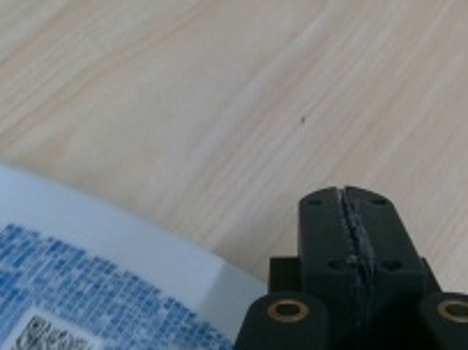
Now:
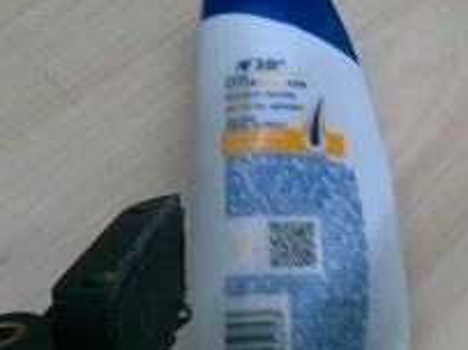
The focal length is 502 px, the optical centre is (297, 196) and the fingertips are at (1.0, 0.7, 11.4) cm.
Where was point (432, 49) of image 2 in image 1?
[119, 144]
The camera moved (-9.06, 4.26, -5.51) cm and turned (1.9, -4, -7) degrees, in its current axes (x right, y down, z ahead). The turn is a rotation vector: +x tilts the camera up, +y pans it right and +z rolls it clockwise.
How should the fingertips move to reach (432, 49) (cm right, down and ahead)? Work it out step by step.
Same point in image 1: (119, 144)
Lens distortion: small
With the camera's turn undone = (119, 144) rotated by (-1.9, 4, 7) degrees = (164, 143)
Disparity in x = 164 − 432 = -268 px
Pixels from centre = 164 − 297 = -133 px
Depth = (focal length × move right − pixels from centre × move ahead) ÷ disparity = (502 × (-9.06) − (-133) × (-5.51)) ÷ (-268) = (-4548.12 − 732.83) ÷ (-268) = -5280.95 ÷ (-268) = 19.7 cm
Right of the camera = (x − centre x) × depth ÷ focal length = (432 − 297) × 19.7 ÷ 502 = 5.3 cm
Down from the camera = (y − centre y) × depth ÷ focal length = (49 − 196) × 19.7 ÷ 502 = -5.8 cm
From the fingertips = (right, down, depth) − fingertips = (5.3, -5.8, 19.7) − (1.0, 0.7, 11.4) = (4.3, -6.5, 8.3) cm
Between the fingers? no
